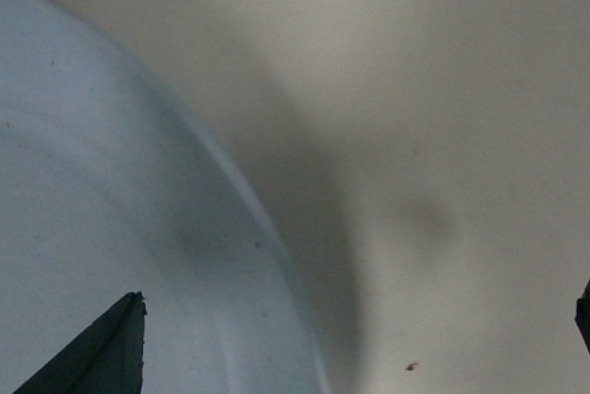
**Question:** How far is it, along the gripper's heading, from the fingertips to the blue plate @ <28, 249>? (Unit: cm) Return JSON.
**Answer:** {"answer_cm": 3.5}

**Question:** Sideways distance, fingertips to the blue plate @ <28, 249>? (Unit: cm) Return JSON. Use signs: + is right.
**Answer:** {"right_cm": -7.8}

